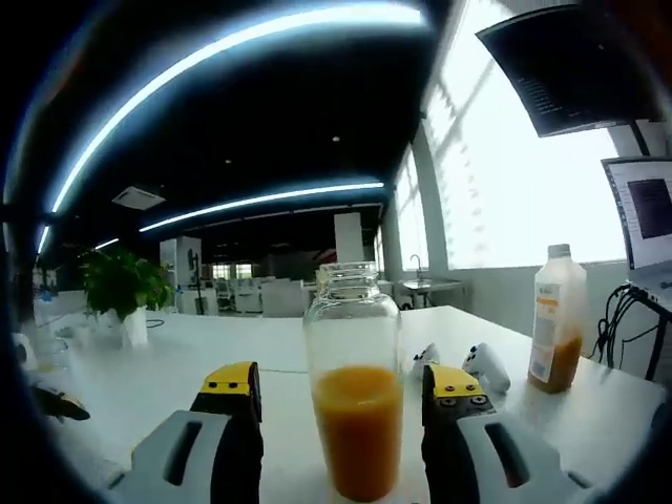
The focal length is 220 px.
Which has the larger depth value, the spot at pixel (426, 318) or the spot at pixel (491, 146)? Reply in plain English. The spot at pixel (491, 146) is farther.
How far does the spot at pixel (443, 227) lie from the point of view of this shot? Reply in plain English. It's about 202.8 centimetres away.
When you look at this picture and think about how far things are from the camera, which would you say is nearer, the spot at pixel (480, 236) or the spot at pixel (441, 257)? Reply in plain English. Going with the spot at pixel (480, 236).
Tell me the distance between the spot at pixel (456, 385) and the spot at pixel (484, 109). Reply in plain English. roughly 163.4 centimetres
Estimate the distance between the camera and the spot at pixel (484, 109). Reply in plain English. Somewhere near 99.9 centimetres.
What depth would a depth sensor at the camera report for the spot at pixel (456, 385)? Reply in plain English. Somewhere near 7.6 centimetres.
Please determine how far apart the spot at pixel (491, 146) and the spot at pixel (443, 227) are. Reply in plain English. Roughly 105.9 centimetres.
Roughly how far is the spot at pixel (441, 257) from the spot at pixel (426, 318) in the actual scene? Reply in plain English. It comes to 152.0 centimetres.
